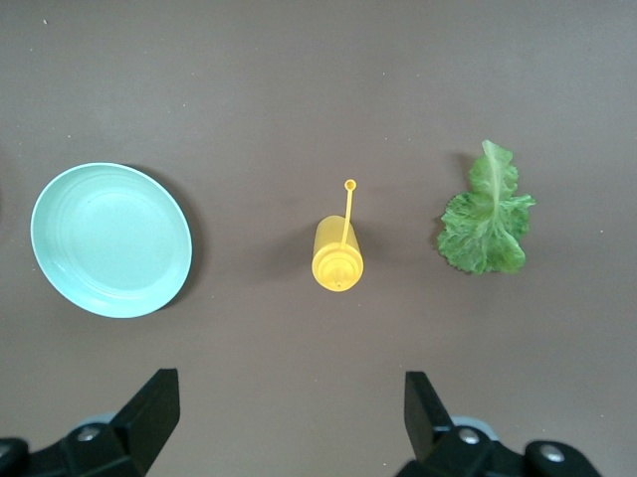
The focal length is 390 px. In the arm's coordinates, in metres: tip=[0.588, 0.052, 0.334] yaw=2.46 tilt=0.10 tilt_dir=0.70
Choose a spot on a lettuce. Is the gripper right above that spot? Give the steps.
Lettuce: pixel (486, 227)
Spot straight below the gripper: (313, 240)
Error right in the image ≈ 0.209 m
Error up in the image ≈ 0.007 m
Image right, in the arm's axes = (cos(yaw), sin(yaw)) = (cos(2.46), sin(2.46)) = (-0.777, 0.630)
Image up, in the arm's axes = (-sin(yaw), cos(yaw)) = (-0.630, -0.777)
Move = error right * image right + error up * image up = 0.209 * (-0.777, 0.630) + 0.007 * (-0.630, -0.777) = (-0.167, 0.126) m
Target = tip + move = (0.588, 0.052) + (-0.167, 0.126) = (0.421, 0.178) m
Length of the move = sqrt((-0.167)^2 + 0.126^2) = 0.209 m
Lined up (within 0.02 m)? 0.209 >= 0.02, so no
